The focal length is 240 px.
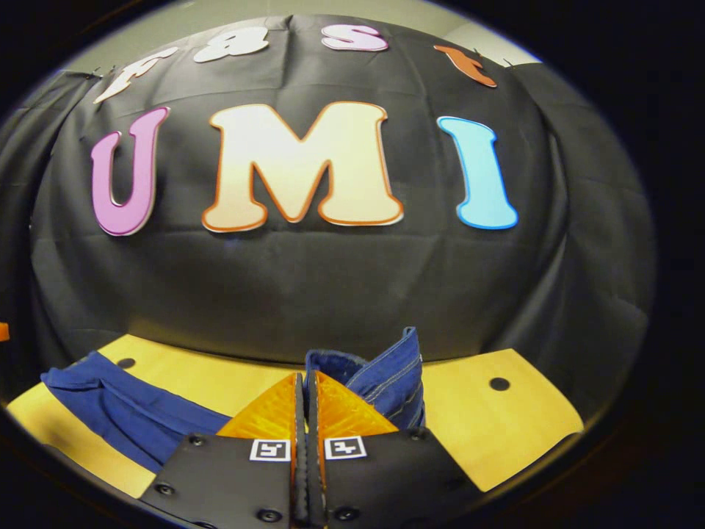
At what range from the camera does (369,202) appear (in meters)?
0.404

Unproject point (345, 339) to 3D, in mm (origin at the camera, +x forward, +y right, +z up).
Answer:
(455, -10, -173)

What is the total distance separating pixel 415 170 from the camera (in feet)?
1.349

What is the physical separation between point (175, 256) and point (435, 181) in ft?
1.783

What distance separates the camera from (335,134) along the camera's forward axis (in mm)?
383

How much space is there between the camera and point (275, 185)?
37.6 cm

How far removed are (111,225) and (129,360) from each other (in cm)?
39.3

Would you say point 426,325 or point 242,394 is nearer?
point 242,394

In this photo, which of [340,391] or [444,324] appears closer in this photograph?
[340,391]

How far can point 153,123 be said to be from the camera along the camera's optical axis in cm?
28.1

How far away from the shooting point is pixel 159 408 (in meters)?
0.232

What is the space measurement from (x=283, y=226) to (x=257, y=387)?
365 mm

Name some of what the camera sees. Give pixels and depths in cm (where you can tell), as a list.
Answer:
- jeans (145,411): 20.3 cm
- wooden table (498,427)

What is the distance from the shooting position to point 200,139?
33.5 centimetres

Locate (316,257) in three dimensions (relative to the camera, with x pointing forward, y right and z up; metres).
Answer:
(0.408, -0.063, 0.014)

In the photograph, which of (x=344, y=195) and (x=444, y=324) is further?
(x=444, y=324)

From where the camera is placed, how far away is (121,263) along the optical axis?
0.343 metres

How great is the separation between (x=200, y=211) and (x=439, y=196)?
1.503 feet
